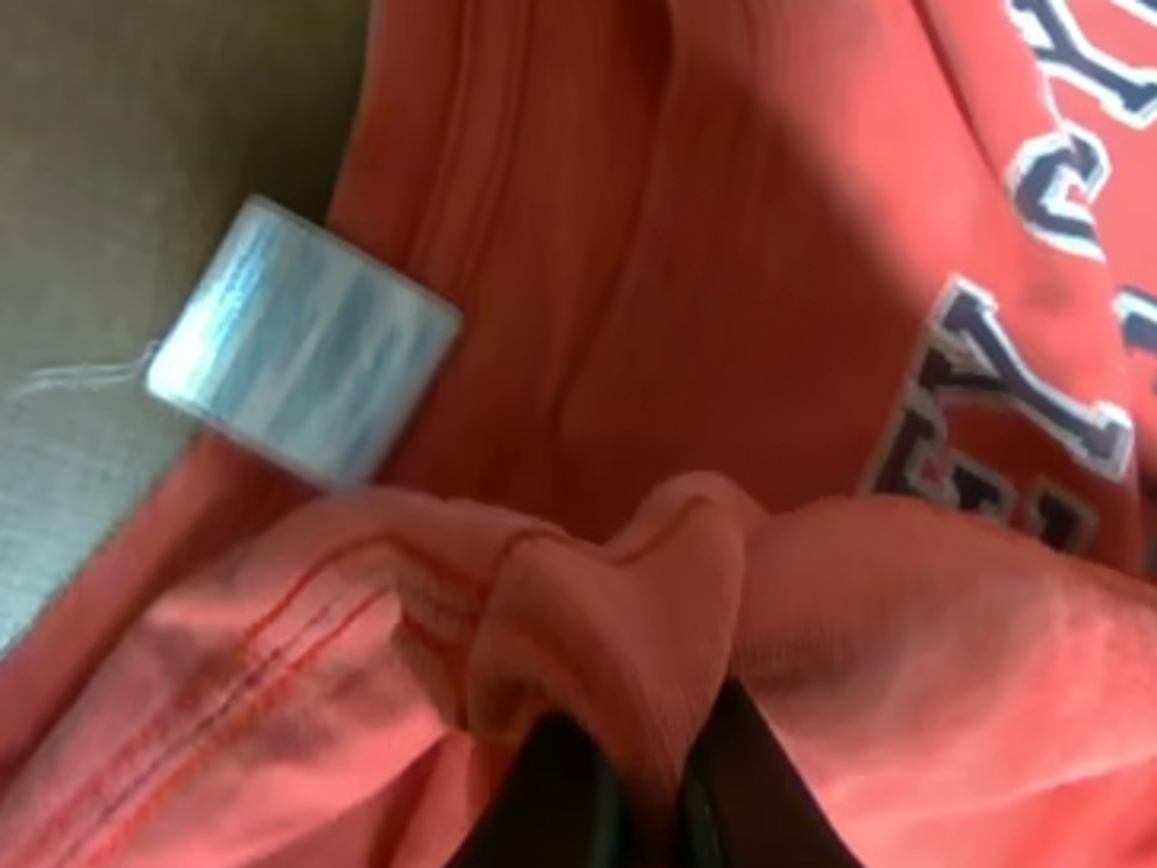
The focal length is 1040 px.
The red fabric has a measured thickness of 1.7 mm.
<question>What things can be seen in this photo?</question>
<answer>A red garment with dark lettering, a shiny pale square tag, a greyish surface and dark gripper fingers.</answer>
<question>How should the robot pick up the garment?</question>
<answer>Pinch a raised fold of the fabric firmly and lift slowly so it doesn't slip or snag.</answer>
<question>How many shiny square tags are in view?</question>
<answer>Just one</answer>
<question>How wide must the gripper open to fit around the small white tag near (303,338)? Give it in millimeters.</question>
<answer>about 37 mm</answer>
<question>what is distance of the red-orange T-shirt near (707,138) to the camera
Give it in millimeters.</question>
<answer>about 177 mm</answer>
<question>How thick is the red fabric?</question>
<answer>1.7 mm</answer>
